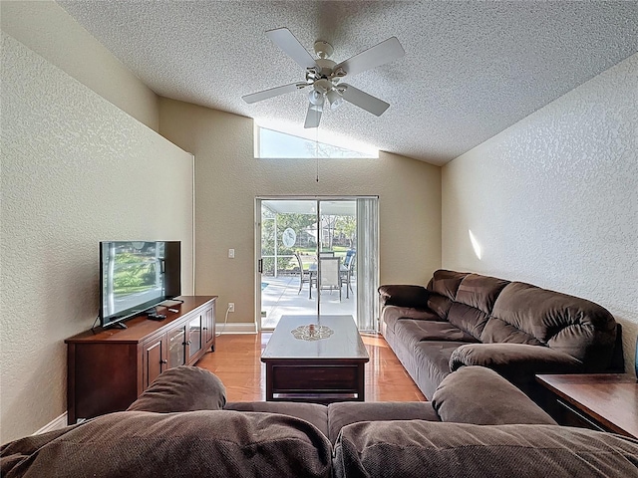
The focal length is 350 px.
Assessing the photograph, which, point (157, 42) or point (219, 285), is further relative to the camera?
point (219, 285)

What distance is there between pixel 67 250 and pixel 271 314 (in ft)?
10.5

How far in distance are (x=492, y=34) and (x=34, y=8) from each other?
3.54 m

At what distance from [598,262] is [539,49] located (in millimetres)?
1421

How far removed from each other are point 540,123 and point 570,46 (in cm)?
91

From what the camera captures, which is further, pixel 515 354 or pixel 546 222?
pixel 546 222

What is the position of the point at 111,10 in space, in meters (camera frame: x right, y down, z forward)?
(-1.78, -1.96, 2.97)

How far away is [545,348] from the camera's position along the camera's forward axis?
2230 millimetres

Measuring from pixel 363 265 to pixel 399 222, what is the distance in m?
0.83

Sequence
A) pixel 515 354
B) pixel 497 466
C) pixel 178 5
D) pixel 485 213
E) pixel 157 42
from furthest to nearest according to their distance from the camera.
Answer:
pixel 485 213, pixel 157 42, pixel 178 5, pixel 515 354, pixel 497 466

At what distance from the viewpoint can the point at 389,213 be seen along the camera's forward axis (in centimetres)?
514

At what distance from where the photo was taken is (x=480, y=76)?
261 centimetres

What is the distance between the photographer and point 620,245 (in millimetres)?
2127

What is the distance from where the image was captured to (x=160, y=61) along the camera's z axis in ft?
12.2

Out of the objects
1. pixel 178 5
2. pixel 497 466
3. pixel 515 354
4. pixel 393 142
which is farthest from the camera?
pixel 393 142

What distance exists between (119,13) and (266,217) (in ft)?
9.55

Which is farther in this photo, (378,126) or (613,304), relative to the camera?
(378,126)

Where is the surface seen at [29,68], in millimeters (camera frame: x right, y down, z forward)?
(-1799, -1062, 2158)

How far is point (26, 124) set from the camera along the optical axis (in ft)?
7.02

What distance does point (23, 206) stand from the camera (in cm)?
211

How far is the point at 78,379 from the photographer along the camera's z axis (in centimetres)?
249

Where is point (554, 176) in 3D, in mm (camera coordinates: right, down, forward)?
(1846, -488, 2721)

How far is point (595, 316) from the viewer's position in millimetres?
2082
